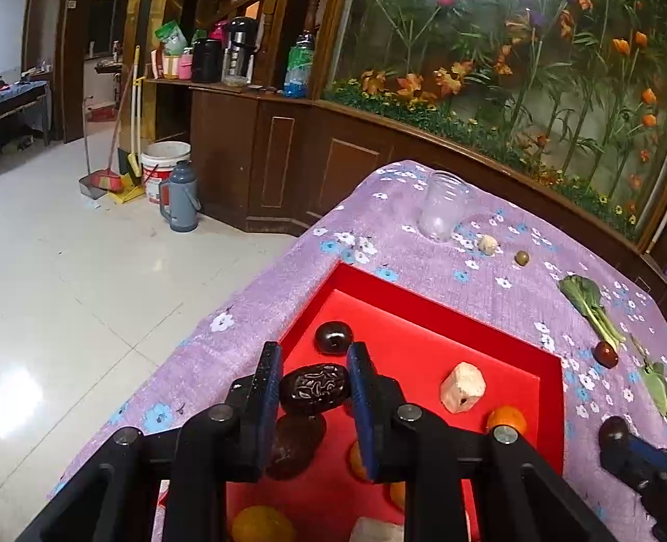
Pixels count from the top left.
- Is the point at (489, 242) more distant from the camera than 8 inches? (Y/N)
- Y.
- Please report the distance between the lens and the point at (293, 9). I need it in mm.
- 1132 millimeters.
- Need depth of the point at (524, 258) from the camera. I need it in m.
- 0.461 meters.
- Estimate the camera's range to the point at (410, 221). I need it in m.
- 0.480 meters.
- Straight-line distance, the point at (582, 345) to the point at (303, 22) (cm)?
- 166.5 centimeters.
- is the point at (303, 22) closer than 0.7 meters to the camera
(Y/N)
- N.
